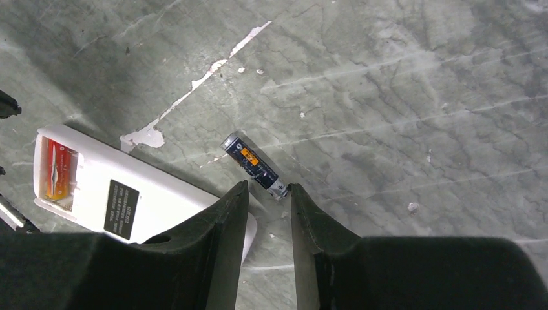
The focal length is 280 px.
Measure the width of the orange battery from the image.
1.1 cm.
